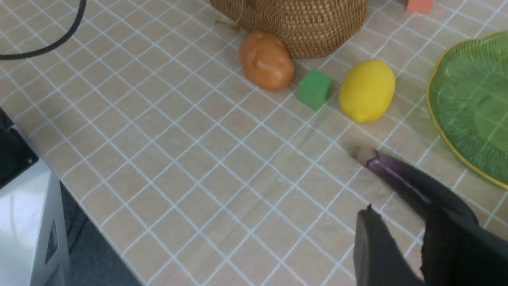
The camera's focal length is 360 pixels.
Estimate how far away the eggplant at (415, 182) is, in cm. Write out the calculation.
Actual size ≈ 3.8 cm
Endpoints: (402, 198), (424, 173)
Size in the image = sqrt((424 - 402)^2 + (198 - 173)^2) = 33 px
Depth = focal length * actual size / size in the image = 360 * 3.8 / 33 = 41.5 cm
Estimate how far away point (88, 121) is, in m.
0.524
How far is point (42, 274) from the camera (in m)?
0.487
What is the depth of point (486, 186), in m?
0.431
